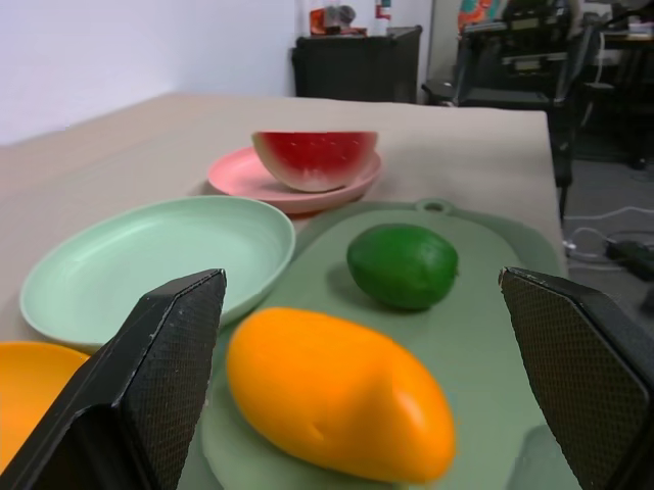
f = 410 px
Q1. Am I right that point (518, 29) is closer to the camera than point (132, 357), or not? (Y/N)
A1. N.

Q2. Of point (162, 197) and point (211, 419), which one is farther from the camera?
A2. Point (162, 197).

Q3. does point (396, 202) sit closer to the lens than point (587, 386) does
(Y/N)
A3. N.

